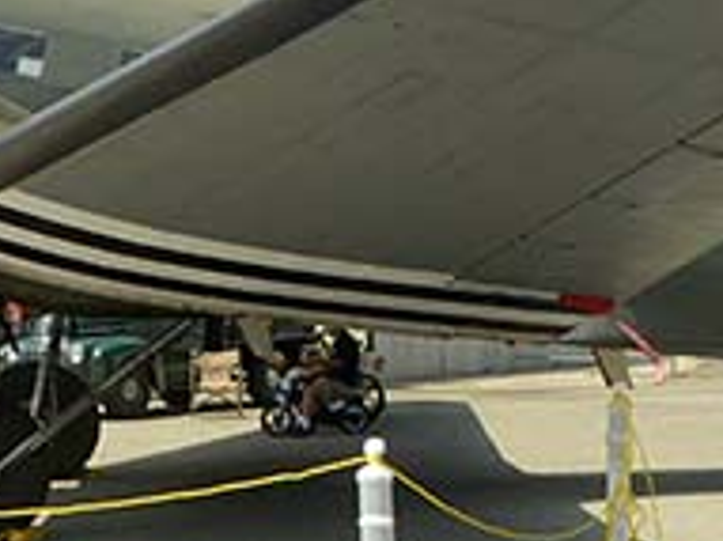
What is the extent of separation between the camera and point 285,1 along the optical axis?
5.10 m

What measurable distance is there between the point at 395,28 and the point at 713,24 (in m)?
1.02

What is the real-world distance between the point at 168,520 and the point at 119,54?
2634 millimetres

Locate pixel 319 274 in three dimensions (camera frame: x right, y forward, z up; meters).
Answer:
(-0.18, 8.14, -0.01)

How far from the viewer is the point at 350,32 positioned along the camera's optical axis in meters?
5.25

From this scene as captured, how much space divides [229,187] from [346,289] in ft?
5.40

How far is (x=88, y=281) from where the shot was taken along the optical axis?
8.25 metres

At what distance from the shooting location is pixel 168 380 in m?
22.5

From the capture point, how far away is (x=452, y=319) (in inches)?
356

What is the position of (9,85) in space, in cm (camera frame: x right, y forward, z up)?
(-188, 992, 101)

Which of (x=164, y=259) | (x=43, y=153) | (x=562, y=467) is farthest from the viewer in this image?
(x=562, y=467)

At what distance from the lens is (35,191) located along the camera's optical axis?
709cm

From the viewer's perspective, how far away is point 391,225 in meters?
7.52

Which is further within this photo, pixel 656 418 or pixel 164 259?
pixel 656 418

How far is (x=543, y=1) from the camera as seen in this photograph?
5.12 meters

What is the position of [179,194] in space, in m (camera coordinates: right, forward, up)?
(-0.68, 6.97, 0.29)

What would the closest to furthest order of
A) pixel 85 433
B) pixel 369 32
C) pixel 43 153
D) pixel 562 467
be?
pixel 369 32 → pixel 43 153 → pixel 85 433 → pixel 562 467

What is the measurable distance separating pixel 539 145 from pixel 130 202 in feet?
5.31

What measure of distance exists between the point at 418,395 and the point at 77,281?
22.5 m

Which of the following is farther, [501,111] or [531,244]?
[531,244]

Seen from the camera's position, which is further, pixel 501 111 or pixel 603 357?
pixel 603 357

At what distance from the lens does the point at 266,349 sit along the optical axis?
10.8 metres

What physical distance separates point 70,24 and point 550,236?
3.45 m
